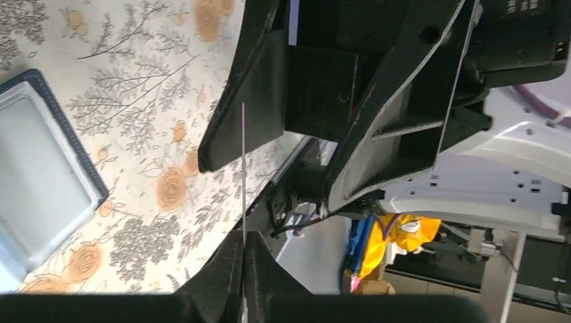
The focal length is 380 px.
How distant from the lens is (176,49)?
34.1cm

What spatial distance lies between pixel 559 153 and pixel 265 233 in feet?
1.14

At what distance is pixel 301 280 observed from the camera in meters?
0.73

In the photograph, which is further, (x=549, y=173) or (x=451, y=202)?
(x=451, y=202)

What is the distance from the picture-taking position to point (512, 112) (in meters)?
0.32

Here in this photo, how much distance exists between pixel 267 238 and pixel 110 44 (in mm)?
357

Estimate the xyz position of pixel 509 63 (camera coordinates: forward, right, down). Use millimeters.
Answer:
(237, 130, -56)

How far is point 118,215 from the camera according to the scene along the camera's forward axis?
0.29m

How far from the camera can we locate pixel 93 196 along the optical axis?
26.1 centimetres

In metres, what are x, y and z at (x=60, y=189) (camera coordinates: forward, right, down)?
(0.237, -0.147, 0.018)

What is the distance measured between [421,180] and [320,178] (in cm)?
14.8

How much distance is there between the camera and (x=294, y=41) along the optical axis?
220mm

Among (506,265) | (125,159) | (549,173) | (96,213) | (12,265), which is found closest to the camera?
(12,265)

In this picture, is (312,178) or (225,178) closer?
(225,178)

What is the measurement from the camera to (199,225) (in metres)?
0.40

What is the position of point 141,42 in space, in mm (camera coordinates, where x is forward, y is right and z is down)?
(301, -115, -95)

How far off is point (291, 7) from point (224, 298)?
0.552 ft

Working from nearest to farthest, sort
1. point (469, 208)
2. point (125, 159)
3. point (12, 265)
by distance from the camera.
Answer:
1. point (12, 265)
2. point (125, 159)
3. point (469, 208)

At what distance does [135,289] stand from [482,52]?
0.31 metres

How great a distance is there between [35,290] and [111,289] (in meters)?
0.07

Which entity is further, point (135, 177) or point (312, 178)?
point (312, 178)

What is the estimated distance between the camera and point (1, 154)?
20.7 centimetres

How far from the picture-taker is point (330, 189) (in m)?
0.14
